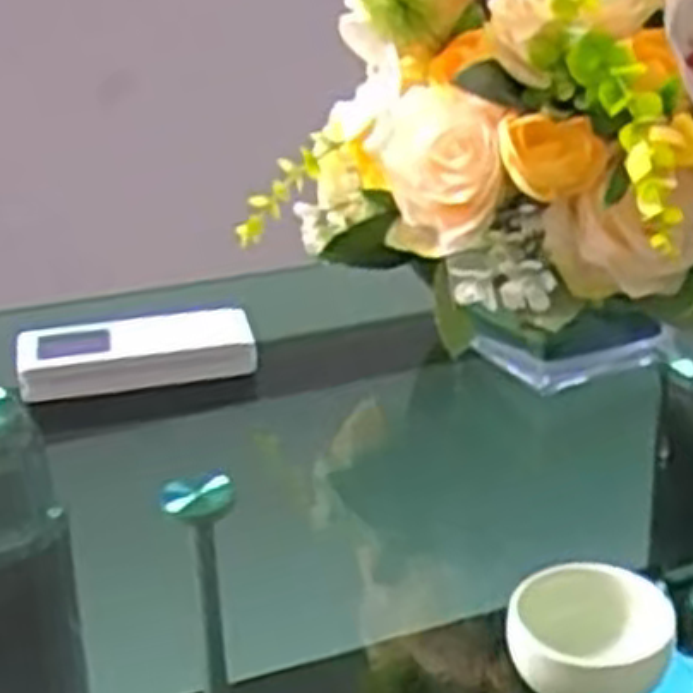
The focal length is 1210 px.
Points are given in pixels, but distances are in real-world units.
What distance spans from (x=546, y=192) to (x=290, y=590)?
0.959ft

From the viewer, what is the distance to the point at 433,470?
69.6 centimetres

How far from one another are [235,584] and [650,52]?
387 mm

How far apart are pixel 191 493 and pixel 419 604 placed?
0.183 metres

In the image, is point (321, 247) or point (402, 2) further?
point (321, 247)

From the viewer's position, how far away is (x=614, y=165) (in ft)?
1.739

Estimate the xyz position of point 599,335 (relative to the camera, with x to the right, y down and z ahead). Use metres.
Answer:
(0.136, -0.006, 0.643)

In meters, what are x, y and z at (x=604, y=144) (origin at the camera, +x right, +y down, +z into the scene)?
(0.116, -0.090, 0.534)

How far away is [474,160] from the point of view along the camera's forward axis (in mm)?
545

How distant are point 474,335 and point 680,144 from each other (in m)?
0.176

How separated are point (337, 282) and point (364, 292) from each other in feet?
0.063

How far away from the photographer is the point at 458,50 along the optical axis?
1.812 feet

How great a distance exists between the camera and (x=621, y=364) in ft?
2.167

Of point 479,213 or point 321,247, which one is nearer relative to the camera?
point 479,213

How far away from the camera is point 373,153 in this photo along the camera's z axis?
575 millimetres

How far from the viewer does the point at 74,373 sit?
2.155 feet

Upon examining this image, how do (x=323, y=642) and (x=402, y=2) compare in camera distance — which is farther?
(x=323, y=642)

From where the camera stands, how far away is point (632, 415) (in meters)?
0.671

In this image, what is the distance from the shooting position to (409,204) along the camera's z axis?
0.566 metres

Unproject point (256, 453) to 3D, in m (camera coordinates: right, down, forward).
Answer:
(-0.054, 0.065, 0.752)
